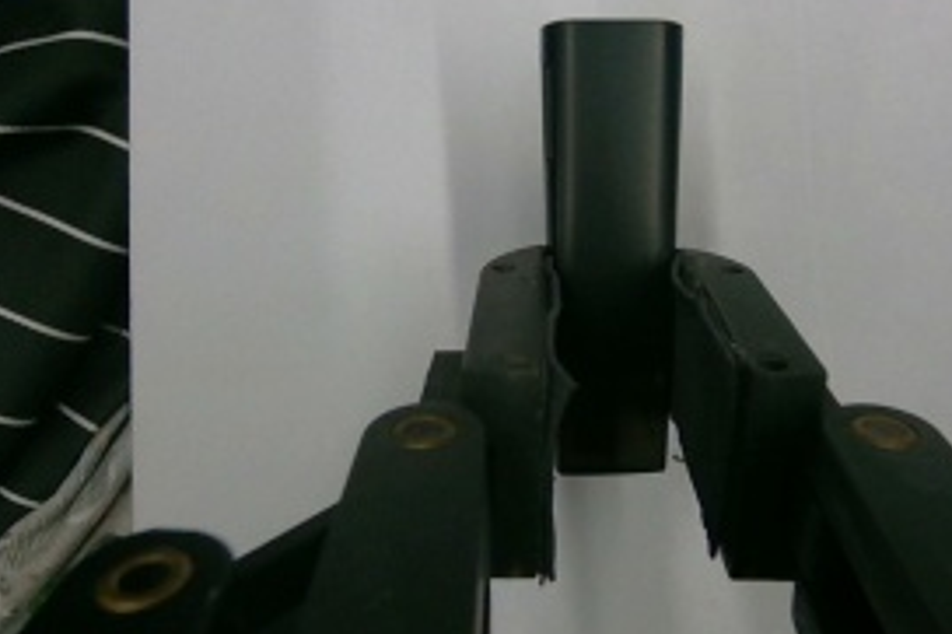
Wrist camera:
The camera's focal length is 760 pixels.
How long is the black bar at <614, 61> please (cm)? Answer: 5.6 cm
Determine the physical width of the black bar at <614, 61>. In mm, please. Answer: 15 mm
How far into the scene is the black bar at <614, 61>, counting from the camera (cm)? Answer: 8.7 cm
